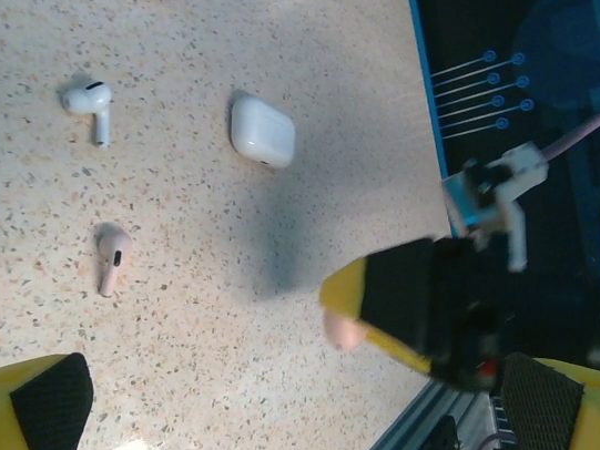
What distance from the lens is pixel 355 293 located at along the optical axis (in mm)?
230

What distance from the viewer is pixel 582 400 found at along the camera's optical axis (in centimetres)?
7.3

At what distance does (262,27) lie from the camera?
35.4 cm

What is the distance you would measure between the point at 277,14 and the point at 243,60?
79mm

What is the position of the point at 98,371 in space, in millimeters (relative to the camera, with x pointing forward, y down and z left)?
(204, 70, 97)

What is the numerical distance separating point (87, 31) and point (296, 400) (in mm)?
275

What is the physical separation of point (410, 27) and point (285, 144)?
1.538 feet

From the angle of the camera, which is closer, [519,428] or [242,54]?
[519,428]

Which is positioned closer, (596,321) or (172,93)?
(596,321)

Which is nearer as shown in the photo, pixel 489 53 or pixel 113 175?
pixel 113 175

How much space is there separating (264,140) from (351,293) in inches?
5.12

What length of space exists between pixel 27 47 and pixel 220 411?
222 mm

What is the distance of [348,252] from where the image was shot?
1.359ft

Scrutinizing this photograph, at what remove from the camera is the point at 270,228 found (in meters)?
0.325

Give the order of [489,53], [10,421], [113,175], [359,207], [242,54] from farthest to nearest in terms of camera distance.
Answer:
[489,53] → [359,207] → [242,54] → [113,175] → [10,421]

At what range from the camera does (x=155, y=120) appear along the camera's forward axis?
25.3 centimetres

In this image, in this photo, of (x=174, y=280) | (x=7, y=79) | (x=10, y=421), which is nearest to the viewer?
(x=10, y=421)

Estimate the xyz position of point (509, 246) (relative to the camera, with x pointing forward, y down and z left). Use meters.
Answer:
(0.208, 0.010, -0.100)

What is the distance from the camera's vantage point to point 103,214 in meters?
0.218

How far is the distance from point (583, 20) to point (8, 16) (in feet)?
2.350

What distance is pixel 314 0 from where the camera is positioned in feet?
1.418

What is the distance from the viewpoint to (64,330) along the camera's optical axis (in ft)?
0.638

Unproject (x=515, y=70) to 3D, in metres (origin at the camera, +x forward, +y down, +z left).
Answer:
(0.673, -0.241, -0.335)
